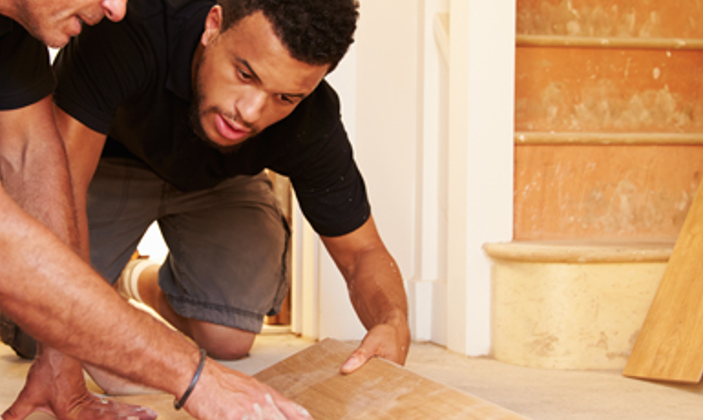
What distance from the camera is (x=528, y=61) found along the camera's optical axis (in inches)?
106

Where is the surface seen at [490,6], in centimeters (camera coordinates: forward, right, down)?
(254, 38, -56)

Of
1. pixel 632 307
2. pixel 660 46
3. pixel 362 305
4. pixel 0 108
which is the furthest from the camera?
pixel 660 46

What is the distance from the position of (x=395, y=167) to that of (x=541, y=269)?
1.90 ft

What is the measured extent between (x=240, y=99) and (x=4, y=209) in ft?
2.12

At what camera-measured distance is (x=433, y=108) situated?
2.79 metres

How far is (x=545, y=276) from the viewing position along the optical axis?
95.1 inches

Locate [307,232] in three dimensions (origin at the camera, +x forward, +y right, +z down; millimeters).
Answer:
(2806, -135, 69)

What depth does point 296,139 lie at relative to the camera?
6.08 ft

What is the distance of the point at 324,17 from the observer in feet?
5.20

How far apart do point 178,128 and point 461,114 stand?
3.02ft

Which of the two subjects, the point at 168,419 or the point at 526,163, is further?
the point at 526,163

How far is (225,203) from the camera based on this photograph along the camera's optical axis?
2.47 metres

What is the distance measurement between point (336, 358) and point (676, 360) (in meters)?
0.89

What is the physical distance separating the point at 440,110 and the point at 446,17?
28 cm

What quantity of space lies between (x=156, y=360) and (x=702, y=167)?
2.04 meters

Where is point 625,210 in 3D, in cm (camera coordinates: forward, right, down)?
(269, 78, 0)

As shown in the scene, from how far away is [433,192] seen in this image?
9.14 ft

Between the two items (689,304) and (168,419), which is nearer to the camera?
(168,419)

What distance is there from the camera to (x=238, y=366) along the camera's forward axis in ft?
7.82

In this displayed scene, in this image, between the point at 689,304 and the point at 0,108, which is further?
the point at 689,304

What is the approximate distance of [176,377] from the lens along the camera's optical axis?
1.17 meters

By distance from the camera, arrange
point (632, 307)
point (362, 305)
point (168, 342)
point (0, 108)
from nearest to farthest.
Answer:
point (168, 342) → point (0, 108) → point (362, 305) → point (632, 307)
